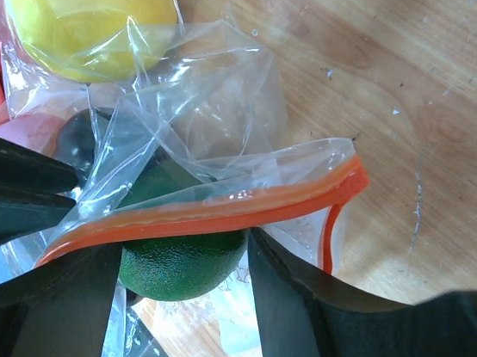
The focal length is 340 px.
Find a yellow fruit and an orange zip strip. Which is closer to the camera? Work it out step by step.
Yellow fruit: pixel (82, 32), depth ≈ 15.3 cm
Orange zip strip: pixel (275, 204), depth ≈ 9.1 cm
Comparison: 9.1 < 15.3
Answer: orange zip strip
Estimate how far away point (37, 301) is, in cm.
7.2
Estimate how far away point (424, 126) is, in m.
0.12
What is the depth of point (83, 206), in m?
0.13
